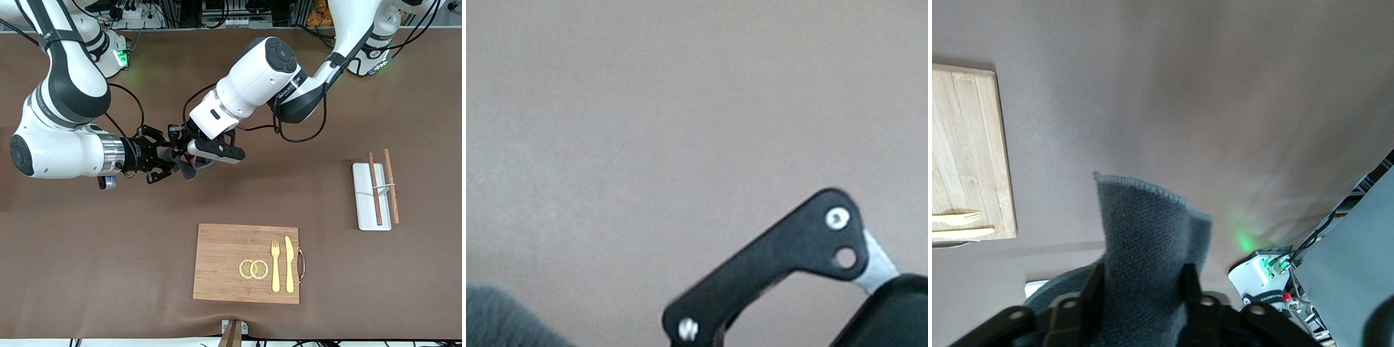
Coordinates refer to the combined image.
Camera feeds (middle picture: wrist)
the point at 690,305 distance to camera: 18 centimeters.
distance camera to the point at 918,112: 85 centimeters.
the point at 478,179 depth estimate: 48 centimeters.
depth at the point at 468,168: 48 centimeters.
